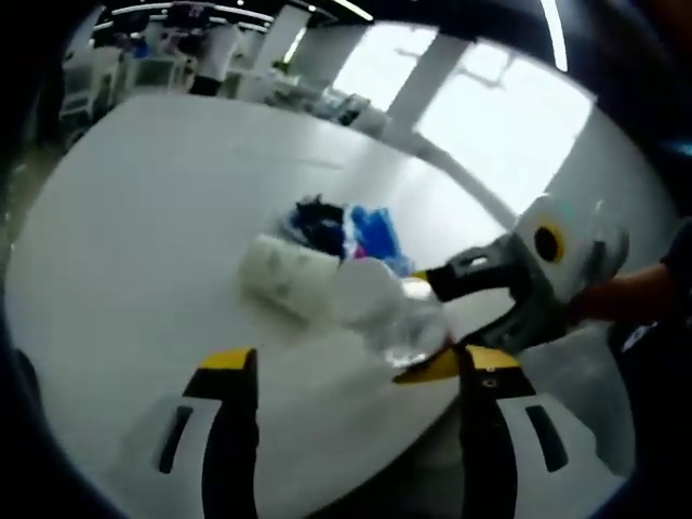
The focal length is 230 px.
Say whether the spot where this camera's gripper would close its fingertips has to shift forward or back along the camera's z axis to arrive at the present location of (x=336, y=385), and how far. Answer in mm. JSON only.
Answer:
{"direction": "forward", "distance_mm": 69}

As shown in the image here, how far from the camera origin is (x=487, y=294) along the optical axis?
0.500 m

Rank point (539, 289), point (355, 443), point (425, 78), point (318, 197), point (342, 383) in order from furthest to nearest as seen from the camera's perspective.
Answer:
point (425, 78), point (318, 197), point (342, 383), point (355, 443), point (539, 289)

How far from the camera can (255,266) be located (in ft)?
0.633

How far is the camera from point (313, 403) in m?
0.169

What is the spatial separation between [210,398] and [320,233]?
0.267 m

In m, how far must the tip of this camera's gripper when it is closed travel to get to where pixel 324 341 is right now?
0.111

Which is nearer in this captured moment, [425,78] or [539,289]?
[539,289]

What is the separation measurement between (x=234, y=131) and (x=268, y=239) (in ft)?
1.545

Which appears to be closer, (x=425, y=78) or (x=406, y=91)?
(x=425, y=78)

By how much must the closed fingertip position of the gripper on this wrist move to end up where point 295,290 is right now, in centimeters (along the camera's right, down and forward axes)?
(-5.0, -2.0, 7.1)

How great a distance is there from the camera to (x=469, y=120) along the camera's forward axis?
2073 mm

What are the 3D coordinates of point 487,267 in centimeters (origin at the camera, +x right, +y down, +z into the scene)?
(10.6, 1.0, 16.4)

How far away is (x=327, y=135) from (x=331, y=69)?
4381 millimetres

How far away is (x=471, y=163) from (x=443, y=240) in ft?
6.945

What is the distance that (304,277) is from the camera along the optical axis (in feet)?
0.650

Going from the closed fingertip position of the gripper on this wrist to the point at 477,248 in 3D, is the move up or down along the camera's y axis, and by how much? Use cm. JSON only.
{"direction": "up", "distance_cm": 5.6}

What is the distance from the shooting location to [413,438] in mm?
177

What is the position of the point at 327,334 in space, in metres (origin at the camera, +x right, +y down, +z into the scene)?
(-0.030, 0.084, 0.231)

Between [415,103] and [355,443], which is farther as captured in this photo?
[415,103]

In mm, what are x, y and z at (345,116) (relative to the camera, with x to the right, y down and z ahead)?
(-111, -1547, 2229)

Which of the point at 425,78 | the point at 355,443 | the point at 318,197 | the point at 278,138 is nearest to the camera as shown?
the point at 355,443

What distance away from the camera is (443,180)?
57.37 inches

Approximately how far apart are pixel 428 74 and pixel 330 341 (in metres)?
3.391

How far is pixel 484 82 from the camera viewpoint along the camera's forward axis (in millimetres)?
1812

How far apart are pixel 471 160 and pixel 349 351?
2.589m

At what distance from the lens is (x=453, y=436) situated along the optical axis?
191 millimetres
